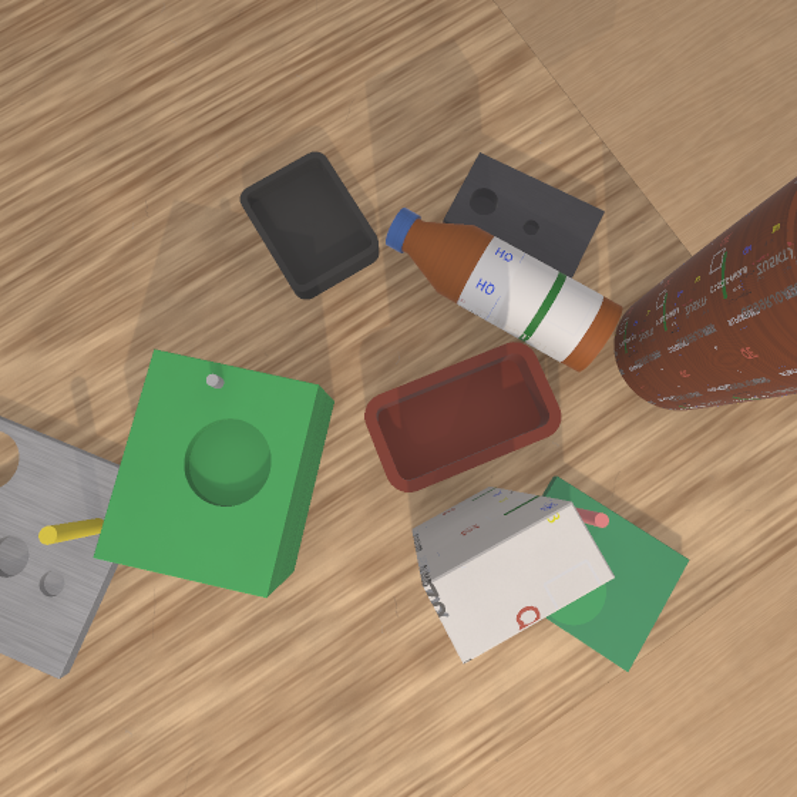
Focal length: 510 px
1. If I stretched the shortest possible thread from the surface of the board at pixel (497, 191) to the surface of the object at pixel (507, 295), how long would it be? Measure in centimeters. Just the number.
0.5
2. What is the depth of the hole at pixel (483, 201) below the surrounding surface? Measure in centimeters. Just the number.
1.3
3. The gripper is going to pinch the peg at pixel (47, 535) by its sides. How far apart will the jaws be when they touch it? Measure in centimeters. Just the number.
1.1
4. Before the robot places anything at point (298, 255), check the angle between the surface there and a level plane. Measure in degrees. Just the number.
0
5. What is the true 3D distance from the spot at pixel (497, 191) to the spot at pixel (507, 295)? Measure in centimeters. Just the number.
10.2
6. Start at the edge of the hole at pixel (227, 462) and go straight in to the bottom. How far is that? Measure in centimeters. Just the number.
0.8
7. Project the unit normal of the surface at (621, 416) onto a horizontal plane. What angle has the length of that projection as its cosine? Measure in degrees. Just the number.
90
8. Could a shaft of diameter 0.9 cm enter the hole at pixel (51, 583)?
Yes.
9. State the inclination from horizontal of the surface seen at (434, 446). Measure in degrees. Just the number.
0
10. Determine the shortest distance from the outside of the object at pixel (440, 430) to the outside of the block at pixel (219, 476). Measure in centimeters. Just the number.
2.7
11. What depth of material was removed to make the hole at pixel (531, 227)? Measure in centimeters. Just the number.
0.7
